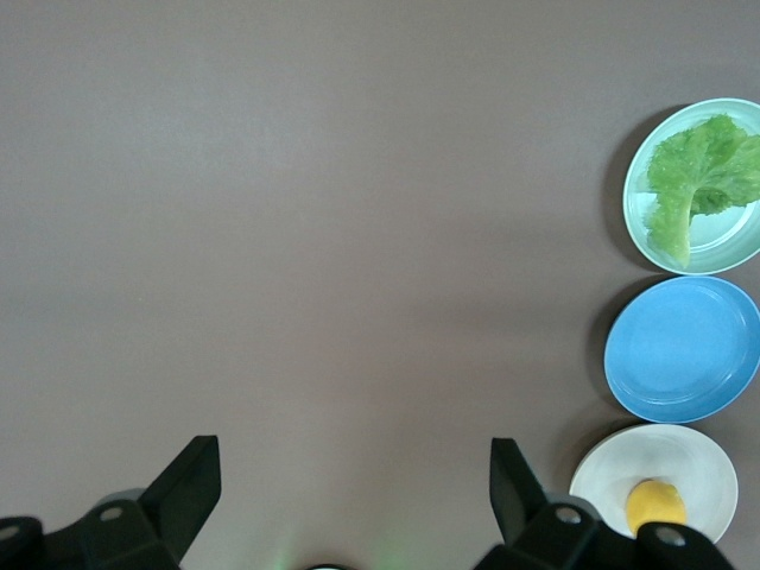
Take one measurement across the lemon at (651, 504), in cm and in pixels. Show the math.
Physical size ≈ 6.9 cm
Opposite edges: (626, 511), (680, 498)
Size in the image = sqrt((680 - 626)^2 + (511 - 498)^2) = 56 px
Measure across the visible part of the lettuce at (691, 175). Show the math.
Physical size ≈ 10.8 cm
Opposite edges: (662, 143), (723, 209)
Size in the image = sqrt((723 - 662)^2 + (209 - 143)^2) = 90 px
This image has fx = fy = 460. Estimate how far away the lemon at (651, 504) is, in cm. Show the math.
Distance from the camera = focal length * physical size / size in the image = 460 * 6.9 / 56 = 56.7 cm
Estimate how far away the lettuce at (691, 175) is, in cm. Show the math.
Distance from the camera = focal length * physical size / size in the image = 460 * 10.8 / 90 = 55.2 cm
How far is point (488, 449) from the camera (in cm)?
62.9
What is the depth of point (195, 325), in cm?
58.7
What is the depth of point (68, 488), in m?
0.643
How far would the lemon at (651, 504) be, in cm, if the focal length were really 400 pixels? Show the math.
Distance from the camera = focal length * physical size / size in the image = 400 * 6.9 / 56 = 49.3 cm
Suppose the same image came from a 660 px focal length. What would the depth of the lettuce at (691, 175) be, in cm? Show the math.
Distance from the camera = focal length * physical size / size in the image = 660 * 10.8 / 90 = 79.2 cm
